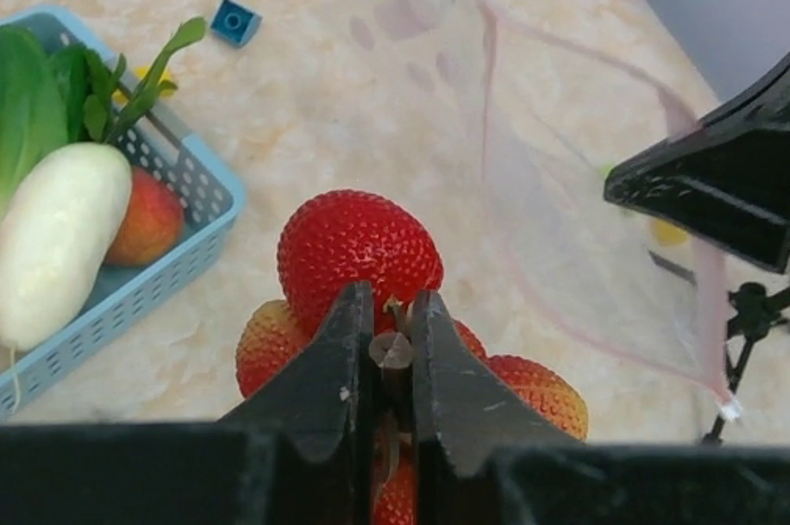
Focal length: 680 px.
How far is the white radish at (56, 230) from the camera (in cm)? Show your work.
Physical size ≈ 12.1 cm
Edge pixels: (5, 346), (96, 144)
Size in pixels = √((96 − 5)² + (346 − 144)²) = 222 px
Distance from the camera = focal length × physical size / size in pixels = 680 × 12.1 / 222 = 37.1 cm
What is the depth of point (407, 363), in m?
0.106
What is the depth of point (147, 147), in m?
0.480
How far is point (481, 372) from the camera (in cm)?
9.5
